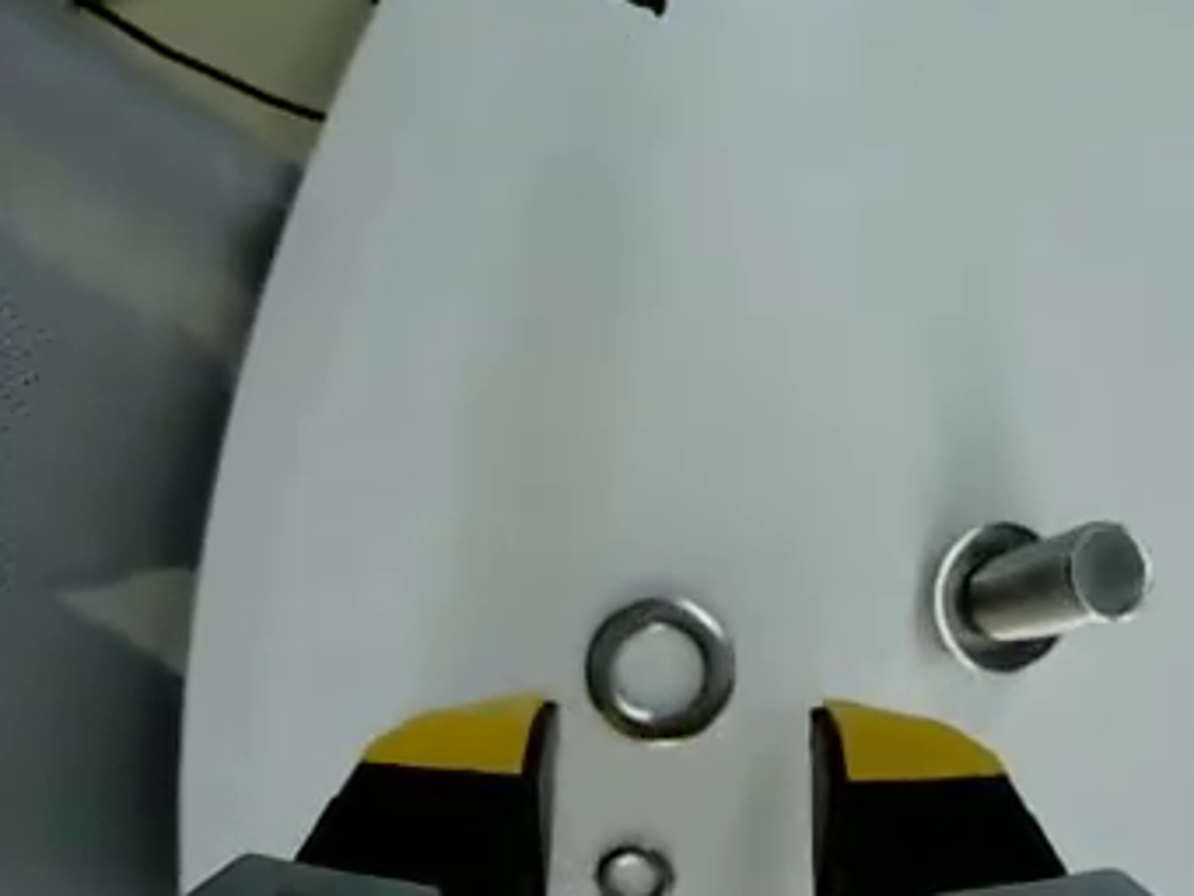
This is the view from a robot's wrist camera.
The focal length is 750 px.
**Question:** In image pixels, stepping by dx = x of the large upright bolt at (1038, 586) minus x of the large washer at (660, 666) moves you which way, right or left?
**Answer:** right

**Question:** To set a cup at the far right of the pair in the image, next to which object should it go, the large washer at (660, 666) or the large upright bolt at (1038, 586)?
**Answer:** the large upright bolt

